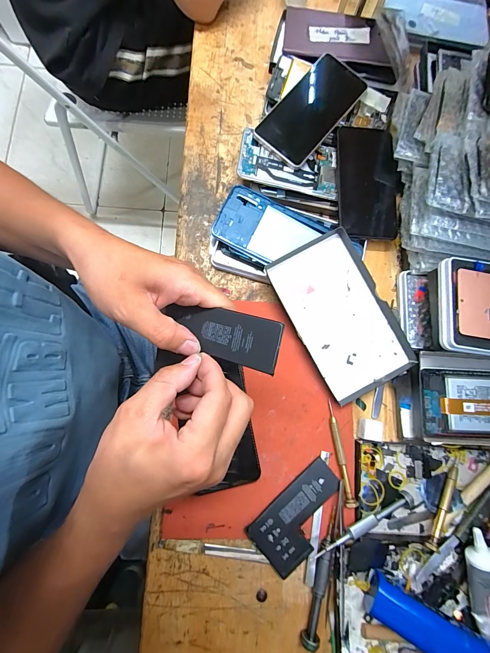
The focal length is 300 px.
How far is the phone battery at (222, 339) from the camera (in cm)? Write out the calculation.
Edges: (162, 311), (281, 340)
Actual size ≈ 9.6 cm
Apparent size = √((281 - 162)² + (340 - 311)²) = 122 px
Depth = focal length · actual size / apparent size = 300 · 9.6 / 122 = 23.6 cm
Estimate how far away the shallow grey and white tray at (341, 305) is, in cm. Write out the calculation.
Edges: (302, 246), (382, 384)
Actual size ≈ 18.5 cm
Apparent size = √((382 - 302)² + (384 - 246)²) = 160 px
Depth = focal length · actual size / apparent size = 300 · 18.5 / 160 = 34.7 cm
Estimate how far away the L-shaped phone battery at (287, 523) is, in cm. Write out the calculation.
Edges: (338, 479), (263, 555)
Actual size ≈ 11.2 cm
Apparent size = √((338 - 263)² + (555 - 479)²) = 107 px
Depth = focal length · actual size / apparent size = 300 · 11.2 / 107 = 31.4 cm
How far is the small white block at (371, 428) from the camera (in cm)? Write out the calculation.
Edges: (357, 430), (383, 430)
Actual size ≈ 3.0 cm
Apparent size = 383 - 357 = 26 px
Depth = focal length · actual size / apparent size = 300 · 3.0 / 26 = 34.6 cm
